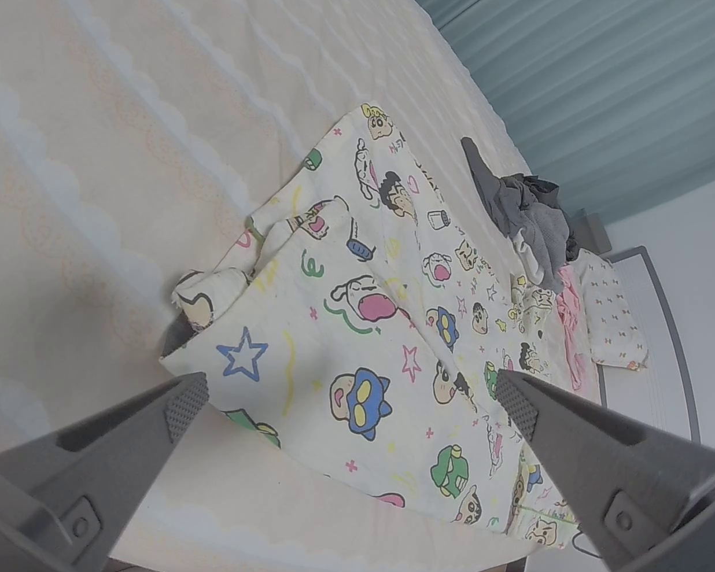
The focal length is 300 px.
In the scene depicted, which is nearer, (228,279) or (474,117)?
(228,279)

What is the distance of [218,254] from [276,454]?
108 mm

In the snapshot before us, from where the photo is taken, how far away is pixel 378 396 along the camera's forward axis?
19.0 cm

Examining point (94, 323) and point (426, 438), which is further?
point (426, 438)

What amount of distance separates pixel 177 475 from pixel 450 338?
258 millimetres

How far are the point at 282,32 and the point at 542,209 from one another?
25.02 inches

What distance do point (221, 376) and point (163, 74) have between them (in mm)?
185

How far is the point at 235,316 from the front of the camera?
0.128m

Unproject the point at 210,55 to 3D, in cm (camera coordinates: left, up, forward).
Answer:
(11.2, 16.9, 16.8)

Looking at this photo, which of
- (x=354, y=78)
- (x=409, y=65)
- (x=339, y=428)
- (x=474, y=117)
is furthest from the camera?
(x=474, y=117)

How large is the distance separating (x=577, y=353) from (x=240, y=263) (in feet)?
3.208

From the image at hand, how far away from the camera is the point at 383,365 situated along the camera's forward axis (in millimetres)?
197

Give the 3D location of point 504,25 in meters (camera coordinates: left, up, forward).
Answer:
(-0.690, 1.139, 0.954)

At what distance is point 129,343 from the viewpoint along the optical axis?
0.110m

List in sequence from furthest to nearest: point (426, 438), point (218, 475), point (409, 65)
point (409, 65) → point (426, 438) → point (218, 475)

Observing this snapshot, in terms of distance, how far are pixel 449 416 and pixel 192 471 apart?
0.191 metres

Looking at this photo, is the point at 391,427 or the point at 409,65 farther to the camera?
the point at 409,65

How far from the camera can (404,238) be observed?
0.278 metres

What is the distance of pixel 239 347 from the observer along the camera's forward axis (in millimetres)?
128

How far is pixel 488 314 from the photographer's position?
0.386 metres

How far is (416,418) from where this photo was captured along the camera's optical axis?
0.212m

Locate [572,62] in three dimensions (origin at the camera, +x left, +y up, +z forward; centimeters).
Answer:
(-104.9, 100.8, 98.5)

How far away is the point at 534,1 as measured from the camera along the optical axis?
823mm
